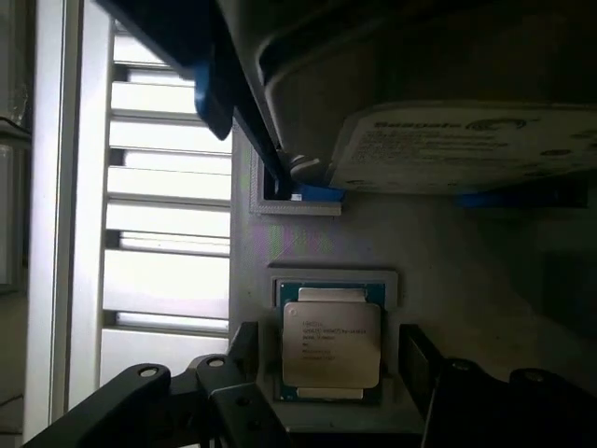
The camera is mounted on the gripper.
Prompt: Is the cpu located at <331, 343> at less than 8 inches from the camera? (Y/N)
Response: Y

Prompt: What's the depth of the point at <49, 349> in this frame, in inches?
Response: Measured from the camera, the point at <49, 349> is 7.1 inches away.

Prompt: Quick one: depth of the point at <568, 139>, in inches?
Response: The z-distance from the camera to the point at <568, 139> is 2.4 inches.

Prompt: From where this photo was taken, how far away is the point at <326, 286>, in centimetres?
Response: From the viewpoint of this photo, the point at <326, 286> is 16.1 centimetres away.

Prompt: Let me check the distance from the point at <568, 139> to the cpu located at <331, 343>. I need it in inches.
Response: The actual distance between the point at <568, 139> and the cpu located at <331, 343> is close to 4.7 inches.

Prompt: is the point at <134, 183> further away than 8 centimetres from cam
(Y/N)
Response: Y

